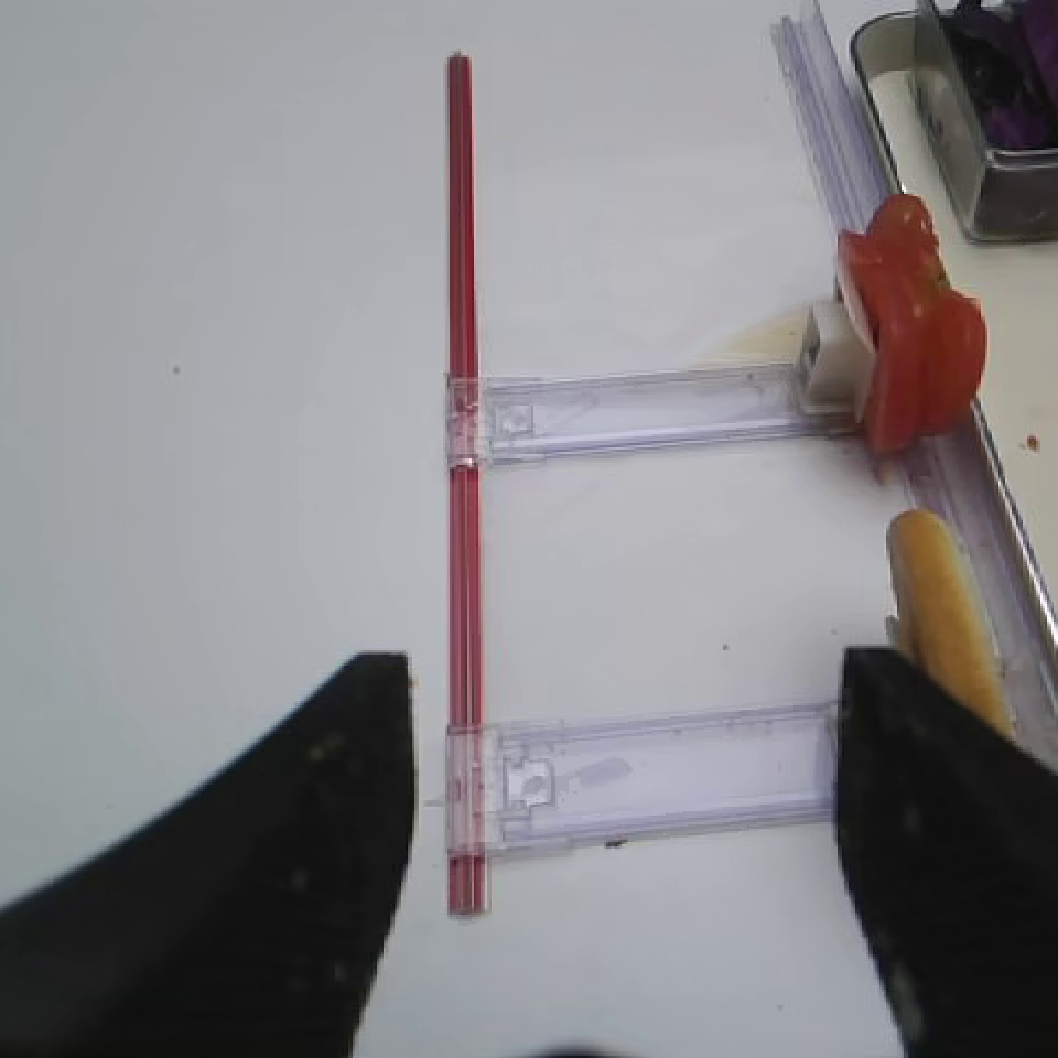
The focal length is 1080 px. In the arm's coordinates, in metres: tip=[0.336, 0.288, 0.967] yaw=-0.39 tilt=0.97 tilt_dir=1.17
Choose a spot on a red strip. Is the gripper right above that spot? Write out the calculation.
Red strip: pixel (468, 706)
Where the gripper would land: (616, 1014)
Gap right in the image: about -0.046 m
Gap up in the image: about 0.089 m
Image right, in the arm's axes = (cos(yaw), sin(yaw)) = (cos(-0.39), sin(-0.39)) = (0.925, -0.380)
Image up, in the arm's axes = (-sin(yaw), cos(yaw)) = (0.380, 0.925)
Move = gap right * image right + gap up * image up = -0.046 * (0.925, -0.380) + 0.089 * (0.380, 0.925) = (-0.009, 0.100) m
Target = tip + move = (0.336, 0.288) + (-0.009, 0.100) = (0.327, 0.388) m
Distance to move = sqrt((-0.009)^2 + 0.100^2) = 0.100 m
Lined up (within 0.02 m)? 0.100 >= 0.02, so no
